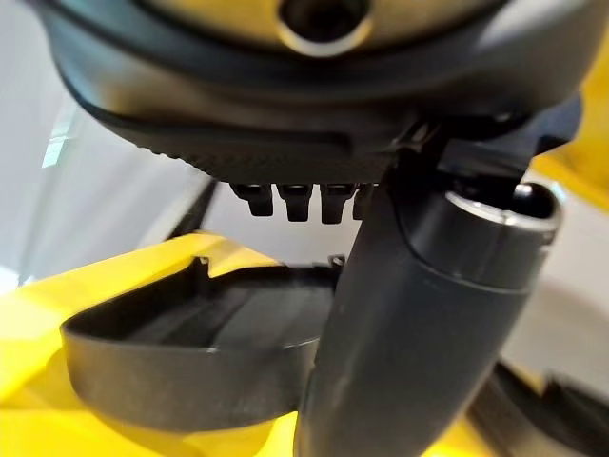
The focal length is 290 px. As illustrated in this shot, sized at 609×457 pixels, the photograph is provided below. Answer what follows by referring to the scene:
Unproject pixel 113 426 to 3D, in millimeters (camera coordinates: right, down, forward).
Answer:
(-99, 89, 139)

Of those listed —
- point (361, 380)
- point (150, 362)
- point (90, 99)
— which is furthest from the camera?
point (150, 362)

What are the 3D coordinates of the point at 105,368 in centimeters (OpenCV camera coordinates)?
(-8.7, 5.2, 11.8)

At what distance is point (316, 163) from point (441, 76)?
34mm

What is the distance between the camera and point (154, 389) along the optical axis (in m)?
0.118

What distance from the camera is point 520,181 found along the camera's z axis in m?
0.057

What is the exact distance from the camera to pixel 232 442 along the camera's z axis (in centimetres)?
14.6

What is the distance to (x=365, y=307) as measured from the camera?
6.8cm

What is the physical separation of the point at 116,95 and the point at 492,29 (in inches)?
2.39

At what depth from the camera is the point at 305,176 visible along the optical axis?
0.279 feet

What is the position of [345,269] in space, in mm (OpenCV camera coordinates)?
(7, 8, 78)

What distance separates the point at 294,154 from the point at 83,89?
0.130 ft

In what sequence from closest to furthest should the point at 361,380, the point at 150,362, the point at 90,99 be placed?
the point at 90,99, the point at 361,380, the point at 150,362

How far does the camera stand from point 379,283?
0.211 ft

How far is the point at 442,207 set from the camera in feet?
0.176

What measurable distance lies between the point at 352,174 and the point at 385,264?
3.0 cm

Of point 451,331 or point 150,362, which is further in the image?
point 150,362

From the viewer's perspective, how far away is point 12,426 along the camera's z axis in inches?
4.80

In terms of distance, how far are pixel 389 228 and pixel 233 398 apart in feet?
0.346

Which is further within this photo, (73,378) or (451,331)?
(73,378)

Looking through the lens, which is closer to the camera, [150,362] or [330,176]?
[330,176]

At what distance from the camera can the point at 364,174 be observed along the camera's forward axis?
0.261 ft

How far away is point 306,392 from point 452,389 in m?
0.047
